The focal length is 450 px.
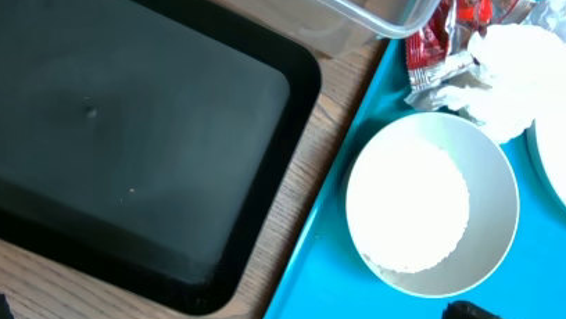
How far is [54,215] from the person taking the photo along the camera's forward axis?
0.290 metres

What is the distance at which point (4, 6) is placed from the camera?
0.285 metres

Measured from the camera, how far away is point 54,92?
0.957 feet

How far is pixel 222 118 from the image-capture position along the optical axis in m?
0.319

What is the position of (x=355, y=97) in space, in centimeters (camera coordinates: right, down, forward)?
(5.3, -4.6, 34.8)

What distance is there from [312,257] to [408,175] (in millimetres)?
92

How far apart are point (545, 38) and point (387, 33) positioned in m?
0.149

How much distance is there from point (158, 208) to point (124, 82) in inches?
3.59

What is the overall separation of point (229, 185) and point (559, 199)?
252mm

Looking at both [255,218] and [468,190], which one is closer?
[255,218]

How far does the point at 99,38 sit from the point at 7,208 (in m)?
0.132

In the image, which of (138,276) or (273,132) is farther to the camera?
(273,132)

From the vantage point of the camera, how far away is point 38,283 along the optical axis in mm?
288

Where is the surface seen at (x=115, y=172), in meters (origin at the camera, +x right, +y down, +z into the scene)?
(-0.116, 0.009, 0.300)

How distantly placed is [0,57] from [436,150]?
12.40 inches

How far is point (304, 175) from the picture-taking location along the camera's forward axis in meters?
0.336

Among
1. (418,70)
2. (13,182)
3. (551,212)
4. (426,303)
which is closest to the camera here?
(13,182)

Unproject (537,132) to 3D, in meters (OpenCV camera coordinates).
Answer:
(0.189, -0.020, 0.362)

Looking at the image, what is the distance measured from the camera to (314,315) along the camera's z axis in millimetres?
332

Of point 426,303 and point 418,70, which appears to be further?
point 426,303

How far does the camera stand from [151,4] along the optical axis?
12.05 inches

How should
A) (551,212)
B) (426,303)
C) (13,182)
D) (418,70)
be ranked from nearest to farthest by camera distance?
(13,182) → (418,70) → (426,303) → (551,212)

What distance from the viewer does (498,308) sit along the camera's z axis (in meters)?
0.368
